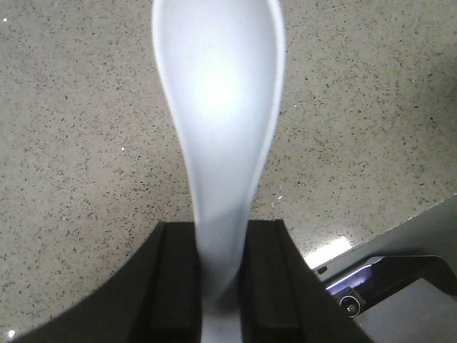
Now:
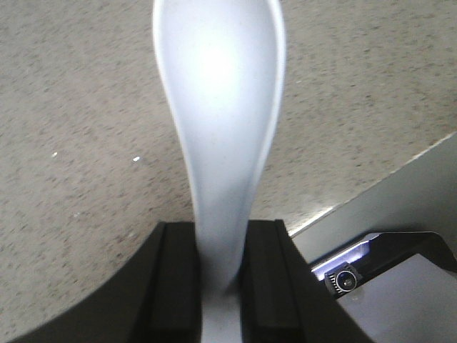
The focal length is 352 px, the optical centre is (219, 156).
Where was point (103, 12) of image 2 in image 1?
hidden
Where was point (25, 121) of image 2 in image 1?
[97, 115]
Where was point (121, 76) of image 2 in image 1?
hidden
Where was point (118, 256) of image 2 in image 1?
hidden
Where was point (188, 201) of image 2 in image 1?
hidden
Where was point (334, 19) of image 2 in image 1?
[399, 43]
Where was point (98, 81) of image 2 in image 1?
hidden
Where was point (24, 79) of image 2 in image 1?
[99, 77]
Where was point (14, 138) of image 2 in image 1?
[86, 130]
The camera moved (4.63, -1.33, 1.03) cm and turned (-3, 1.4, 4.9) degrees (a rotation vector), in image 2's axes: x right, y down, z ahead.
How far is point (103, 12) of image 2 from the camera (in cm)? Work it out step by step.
Match in image 1: hidden, so can't triangulate
Depth by eye ≈ 33.5 cm
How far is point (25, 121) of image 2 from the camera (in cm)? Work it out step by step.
Match in image 1: (97, 115)
Lens distortion: small
Without the rotation = (97, 115) rotated by (3, -1.4, -4.9) degrees = (83, 107)
Shift in x = 83 − 25 = 58 px
Pixels from centre = 83 − 219 = -136 px
Depth = (focal length × move right − pixels from centre × move ahead) ÷ shift = (352 × 4.63 − (-136) × 1.03) ÷ 58 = (1629.76 − (-140.08)) ÷ 58 = 1769.84 ÷ 58 = 30.5 cm
